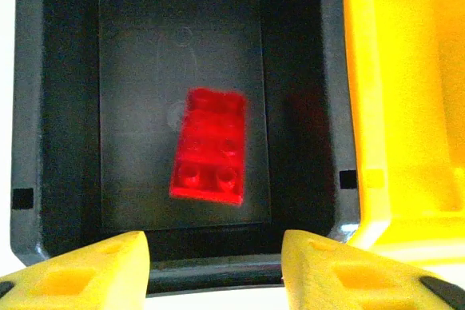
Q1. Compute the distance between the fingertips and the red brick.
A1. Looks like 2.7 in.

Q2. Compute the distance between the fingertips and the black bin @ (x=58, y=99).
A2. Looks like 3.1 in.

